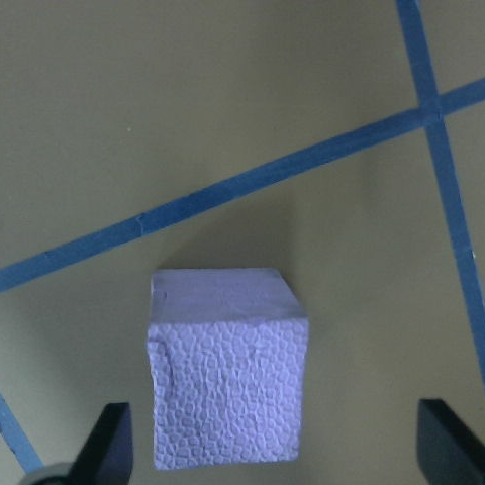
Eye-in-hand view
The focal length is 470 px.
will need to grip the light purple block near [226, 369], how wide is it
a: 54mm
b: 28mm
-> a
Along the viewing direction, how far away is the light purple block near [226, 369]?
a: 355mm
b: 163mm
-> b
